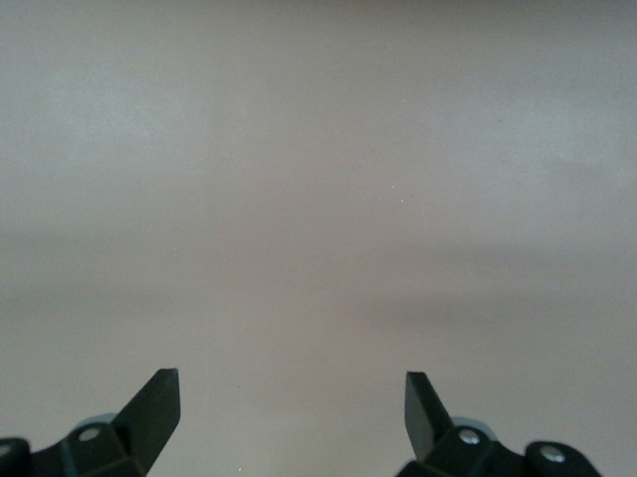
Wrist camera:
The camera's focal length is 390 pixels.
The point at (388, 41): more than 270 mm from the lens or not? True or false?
True
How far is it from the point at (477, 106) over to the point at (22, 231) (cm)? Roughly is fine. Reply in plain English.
Straight-line distance, the point at (477, 106) to the point at (22, 231): 63 cm.
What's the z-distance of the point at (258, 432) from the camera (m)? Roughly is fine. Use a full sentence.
The estimated depth of the point at (258, 432) from the camera is 0.58 m.
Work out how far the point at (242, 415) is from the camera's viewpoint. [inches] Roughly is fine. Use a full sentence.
The point at (242, 415) has a depth from the camera of 23 in.
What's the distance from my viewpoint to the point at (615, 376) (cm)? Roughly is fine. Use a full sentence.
From where the picture was taken, the point at (615, 376) is about 57 cm away.
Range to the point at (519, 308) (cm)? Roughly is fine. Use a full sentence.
The camera sees the point at (519, 308) at a depth of 55 cm.
